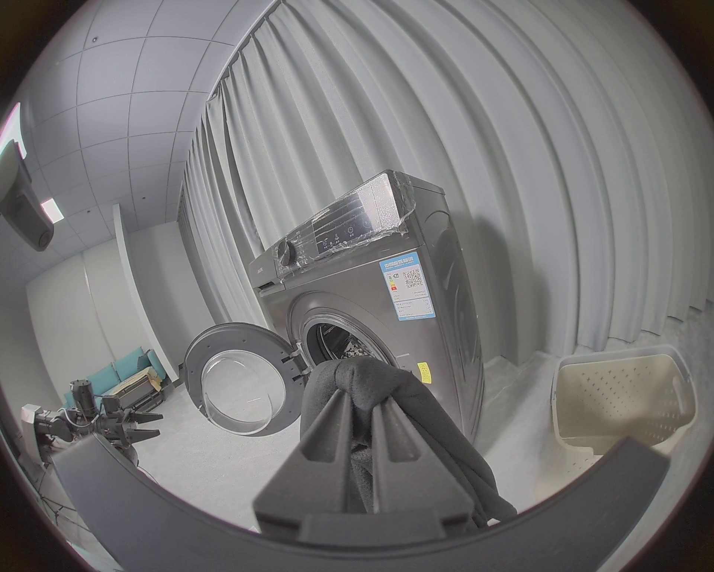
Question: How much distance separates the camera from pixel (271, 402)? Tell me briefly.
Answer: It's 0.522 meters away.

Question: What's the camera's distance to pixel (449, 312)? Tell me briefly.
Answer: That's 0.314 meters.

Question: Depth-wise, which is further back, pixel (235, 247) or pixel (214, 285)? Tell me briefly.
Answer: Pixel (214, 285) sits farther back.

Question: Using depth, how far is pixel (235, 247) from pixel (449, 312)? Tell me briefly.
Answer: My estimate is 1.631 meters.

Question: Kindly provide the distance between pixel (214, 285) and pixel (510, 336). Tell me briefly.
Answer: Approximately 2.910 meters.

Question: How much further away from here is pixel (510, 336) than pixel (498, 146)? Tell me briefly.
Answer: It's 0.187 meters deeper.

Question: Give the depth of pixel (448, 185) relative to the camera. Tell me briefly.
Answer: 0.672 meters, roughly.

